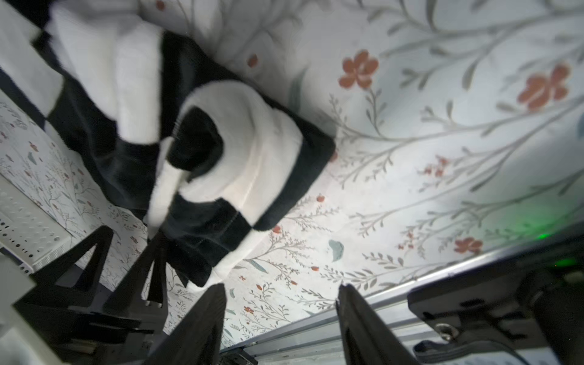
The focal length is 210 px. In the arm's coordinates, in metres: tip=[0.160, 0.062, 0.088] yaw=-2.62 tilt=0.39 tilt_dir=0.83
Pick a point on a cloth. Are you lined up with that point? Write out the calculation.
Cloth: pixel (124, 65)
Spot straight below the gripper: (326, 190)
Error right in the image ≈ -0.124 m
Error up in the image ≈ 0.081 m
Image right, in the arm's axes = (cos(yaw), sin(yaw)) = (cos(-2.62), sin(-2.62)) = (-0.867, -0.498)
Image up, in the arm's axes = (-sin(yaw), cos(yaw)) = (0.498, -0.867)
Move = error right * image right + error up * image up = -0.124 * (-0.867, -0.498) + 0.081 * (0.498, -0.867) = (0.148, -0.008) m
Goal = tip + move = (0.160, 0.062) + (0.148, -0.008) = (0.308, 0.054) m
Length of the move = sqrt(0.148^2 + (-0.008)^2) = 0.148 m
Lined up (within 0.02 m)? 0.148 >= 0.02, so no
